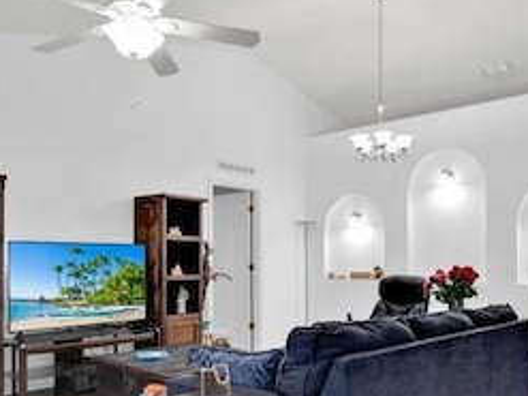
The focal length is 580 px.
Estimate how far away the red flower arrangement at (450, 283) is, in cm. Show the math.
Endpoints: (428, 279), (479, 279)
Physical span ≈ 33.9 cm
Span in pixels = 479 − 428 = 51 px
Depth = focal length × physical span / span in pixels = 580 × 33.9 / 51 = 385.5 cm
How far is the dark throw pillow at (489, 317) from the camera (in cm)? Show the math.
Endpoints: (468, 319), (515, 310)
Physical span ≈ 26.8 cm
Span in pixels = √((515 − 468)² + (319 − 310)²) = 48 px
Depth = focal length × physical span / span in pixels = 580 × 26.8 / 48 = 323.8 cm
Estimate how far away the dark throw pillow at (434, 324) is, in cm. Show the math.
Endpoints: (409, 329), (471, 320)
Physical span ≈ 30.4 cm
Span in pixels = √((471 − 409)² + (329 − 320)²) = 63 px
Depth = focal length × physical span / span in pixels = 580 × 30.4 / 63 = 279.9 cm
